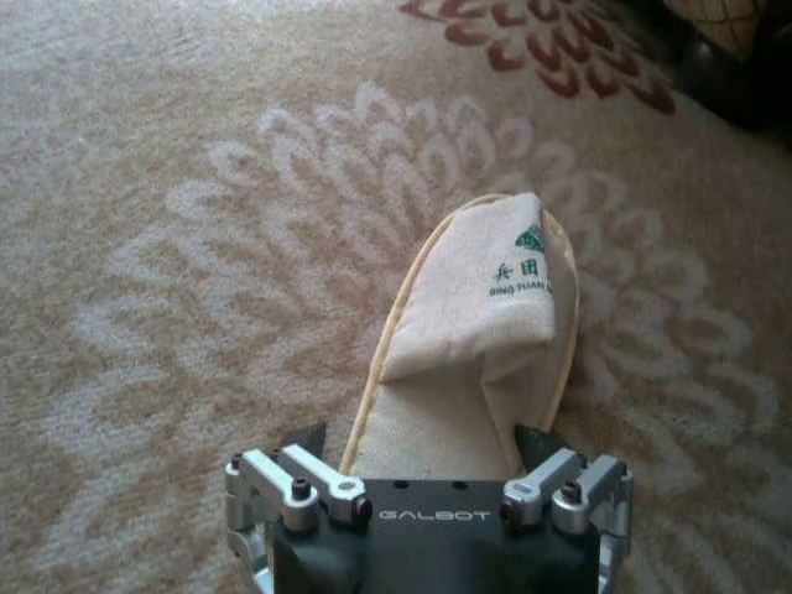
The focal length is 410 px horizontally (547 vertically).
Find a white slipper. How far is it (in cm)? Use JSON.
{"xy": [472, 361], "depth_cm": 20.2}
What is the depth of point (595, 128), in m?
0.41
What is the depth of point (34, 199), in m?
0.27
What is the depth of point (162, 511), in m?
0.19
